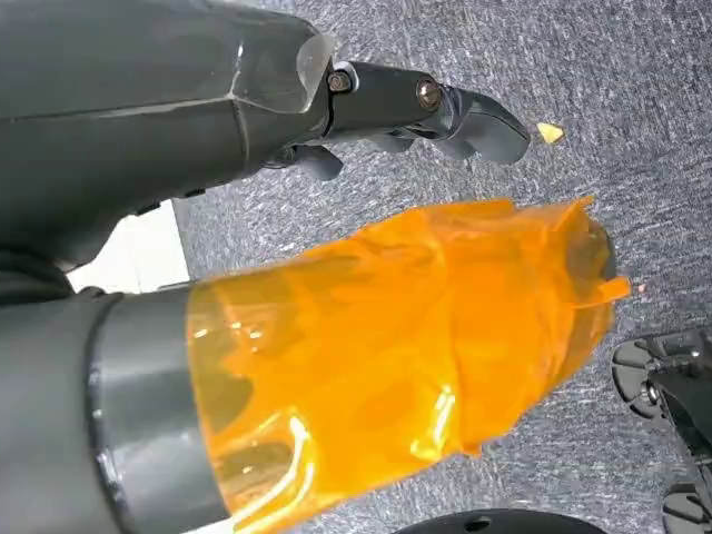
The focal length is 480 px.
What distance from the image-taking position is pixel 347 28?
77.1cm

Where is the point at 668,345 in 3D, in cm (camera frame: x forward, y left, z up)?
(47.0, -32.8, -8.3)

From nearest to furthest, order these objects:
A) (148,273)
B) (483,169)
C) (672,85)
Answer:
1. (672,85)
2. (483,169)
3. (148,273)

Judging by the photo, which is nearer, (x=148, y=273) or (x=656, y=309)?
(x=656, y=309)

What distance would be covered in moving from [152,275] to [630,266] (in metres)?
0.999

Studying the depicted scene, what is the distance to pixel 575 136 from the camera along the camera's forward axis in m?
0.537

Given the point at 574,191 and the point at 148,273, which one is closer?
the point at 574,191

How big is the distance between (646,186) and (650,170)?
0.017m

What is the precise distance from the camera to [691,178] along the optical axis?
1.494 ft

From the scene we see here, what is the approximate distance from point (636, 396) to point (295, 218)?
62.3 cm

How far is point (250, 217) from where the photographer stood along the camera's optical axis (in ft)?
3.255

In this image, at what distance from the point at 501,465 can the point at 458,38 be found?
0.589 meters

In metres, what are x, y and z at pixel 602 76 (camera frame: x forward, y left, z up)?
(0.510, -0.277, 0.215)

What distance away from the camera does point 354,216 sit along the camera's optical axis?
78.8 cm

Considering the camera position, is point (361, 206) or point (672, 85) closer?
point (672, 85)

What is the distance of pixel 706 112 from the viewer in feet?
1.449

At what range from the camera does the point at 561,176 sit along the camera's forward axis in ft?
1.816

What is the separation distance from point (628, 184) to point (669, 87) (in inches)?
4.13

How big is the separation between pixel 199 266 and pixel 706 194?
101.1 cm

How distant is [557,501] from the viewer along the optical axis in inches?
23.23

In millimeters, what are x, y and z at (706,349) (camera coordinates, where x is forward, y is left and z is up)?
(433, -344, -82)

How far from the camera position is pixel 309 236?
0.871 m

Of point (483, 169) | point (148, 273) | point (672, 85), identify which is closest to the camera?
point (672, 85)
